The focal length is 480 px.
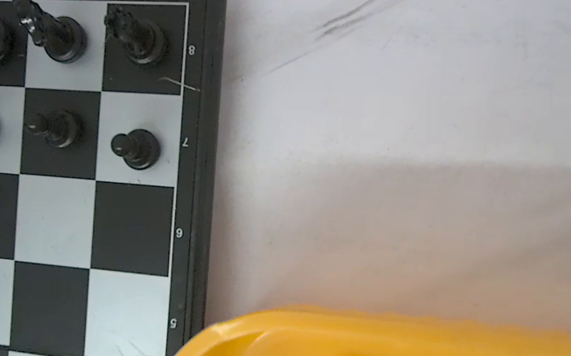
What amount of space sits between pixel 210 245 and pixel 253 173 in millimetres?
37

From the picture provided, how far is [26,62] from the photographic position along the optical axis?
20.5cm

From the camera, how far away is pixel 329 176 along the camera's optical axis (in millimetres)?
209

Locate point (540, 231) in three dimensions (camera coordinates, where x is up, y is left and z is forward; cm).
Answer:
(-2.1, -10.4, 19.9)

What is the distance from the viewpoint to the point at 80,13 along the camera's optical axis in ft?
0.67

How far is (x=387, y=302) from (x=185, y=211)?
9.3 centimetres

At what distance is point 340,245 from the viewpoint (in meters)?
0.21

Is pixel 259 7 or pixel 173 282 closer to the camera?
pixel 173 282

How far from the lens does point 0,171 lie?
205mm

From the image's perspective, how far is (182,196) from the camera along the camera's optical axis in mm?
196

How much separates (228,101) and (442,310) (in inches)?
4.95

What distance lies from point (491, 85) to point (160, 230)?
149 millimetres

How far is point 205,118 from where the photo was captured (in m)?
0.20

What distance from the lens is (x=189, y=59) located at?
0.648 feet

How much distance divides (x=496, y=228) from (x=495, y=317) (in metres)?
0.04

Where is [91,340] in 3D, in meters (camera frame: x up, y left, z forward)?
(-0.065, 0.083, 0.197)

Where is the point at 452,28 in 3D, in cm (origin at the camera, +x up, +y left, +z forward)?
(5.8, -6.9, 20.7)

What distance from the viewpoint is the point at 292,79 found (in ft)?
0.70

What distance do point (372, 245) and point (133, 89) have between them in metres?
0.12
